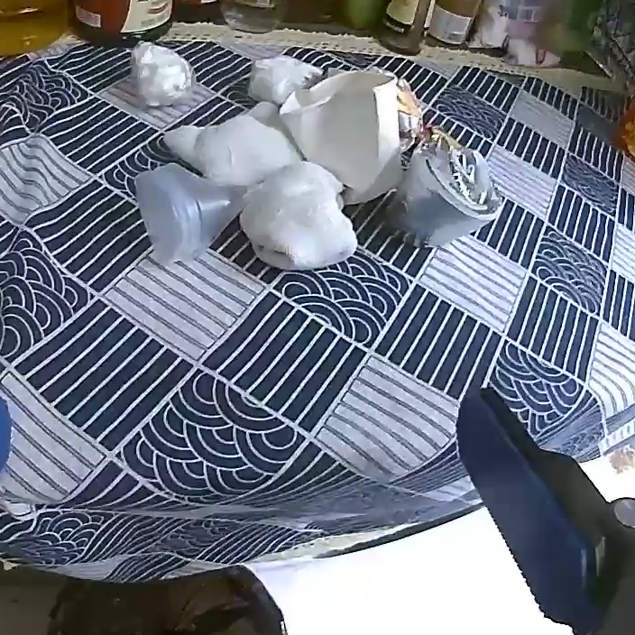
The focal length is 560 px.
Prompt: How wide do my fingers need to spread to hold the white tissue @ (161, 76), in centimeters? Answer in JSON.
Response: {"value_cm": 4.9}

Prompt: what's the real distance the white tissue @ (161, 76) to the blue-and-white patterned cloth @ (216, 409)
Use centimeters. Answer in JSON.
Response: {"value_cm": 27.0}

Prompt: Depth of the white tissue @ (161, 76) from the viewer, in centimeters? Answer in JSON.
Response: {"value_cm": 43.4}

